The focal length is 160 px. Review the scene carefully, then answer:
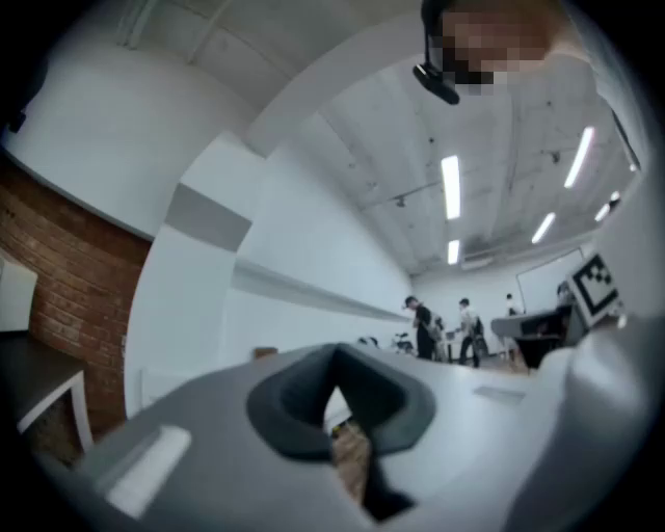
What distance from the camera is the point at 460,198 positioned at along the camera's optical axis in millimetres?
2488

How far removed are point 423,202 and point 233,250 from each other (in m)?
3.061

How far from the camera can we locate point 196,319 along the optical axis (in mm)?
537

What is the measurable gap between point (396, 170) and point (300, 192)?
5.163ft

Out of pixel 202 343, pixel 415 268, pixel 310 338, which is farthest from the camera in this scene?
pixel 415 268

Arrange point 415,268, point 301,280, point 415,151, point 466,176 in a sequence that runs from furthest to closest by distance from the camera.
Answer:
point 415,268
point 466,176
point 415,151
point 301,280

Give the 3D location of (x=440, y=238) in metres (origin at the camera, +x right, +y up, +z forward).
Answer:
(2.696, 0.698, 3.467)

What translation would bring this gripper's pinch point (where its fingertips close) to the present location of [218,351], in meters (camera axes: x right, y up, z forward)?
(-0.531, -0.340, 0.460)

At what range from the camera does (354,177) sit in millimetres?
2000

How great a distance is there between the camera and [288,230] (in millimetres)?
1161

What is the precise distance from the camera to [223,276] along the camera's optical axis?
2.261 ft

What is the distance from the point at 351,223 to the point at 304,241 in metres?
1.057

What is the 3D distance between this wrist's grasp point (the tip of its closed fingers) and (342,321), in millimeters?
1687

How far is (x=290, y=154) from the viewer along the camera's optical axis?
1400mm

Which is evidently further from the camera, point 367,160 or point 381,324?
point 381,324

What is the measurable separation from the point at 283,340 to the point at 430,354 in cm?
198.8

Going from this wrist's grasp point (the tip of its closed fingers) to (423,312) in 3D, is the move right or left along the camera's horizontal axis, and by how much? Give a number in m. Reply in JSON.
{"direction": "right", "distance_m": 1.277}

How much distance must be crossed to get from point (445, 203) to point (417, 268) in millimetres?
2549

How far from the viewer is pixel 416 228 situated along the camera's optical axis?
320.2 centimetres

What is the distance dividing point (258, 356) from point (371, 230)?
8.445 ft

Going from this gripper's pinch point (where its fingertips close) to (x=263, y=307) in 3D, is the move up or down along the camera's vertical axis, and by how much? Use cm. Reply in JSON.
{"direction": "down", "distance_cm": 23.1}

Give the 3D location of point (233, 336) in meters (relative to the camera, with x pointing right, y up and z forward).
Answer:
(-0.595, -0.419, 0.796)

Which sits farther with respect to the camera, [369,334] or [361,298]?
[369,334]

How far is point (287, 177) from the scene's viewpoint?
50.54 inches

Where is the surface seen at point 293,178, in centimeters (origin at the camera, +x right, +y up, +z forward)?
(-37.5, 83.9, 135.2)

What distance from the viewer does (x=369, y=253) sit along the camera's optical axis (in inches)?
94.68
